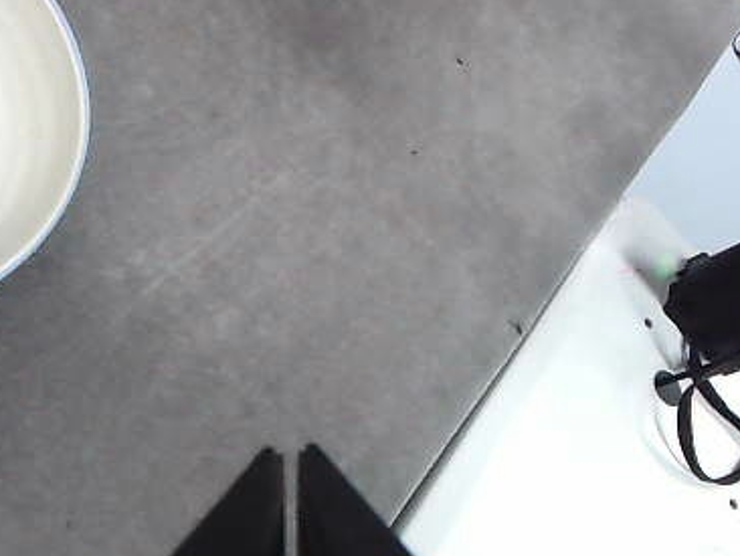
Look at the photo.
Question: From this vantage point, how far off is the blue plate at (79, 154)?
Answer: 31.1 centimetres.

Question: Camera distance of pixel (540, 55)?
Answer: 57.7 centimetres.

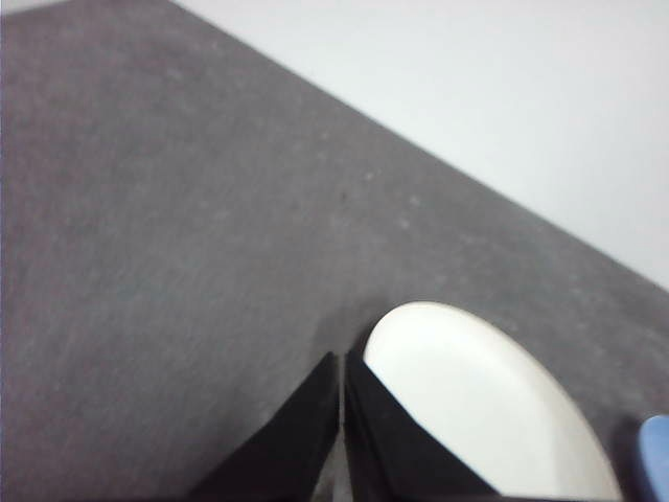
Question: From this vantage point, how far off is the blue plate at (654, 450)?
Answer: 41.4 centimetres.

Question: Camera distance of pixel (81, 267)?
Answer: 26.8 centimetres.

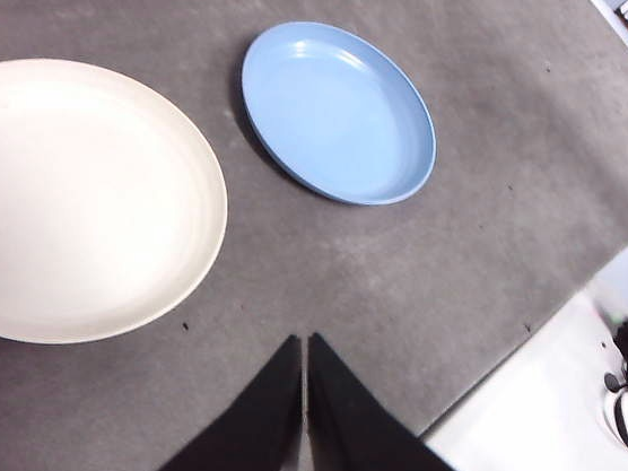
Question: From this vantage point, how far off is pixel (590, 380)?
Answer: 49.2 centimetres.

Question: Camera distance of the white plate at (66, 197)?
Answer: 34.2 centimetres.

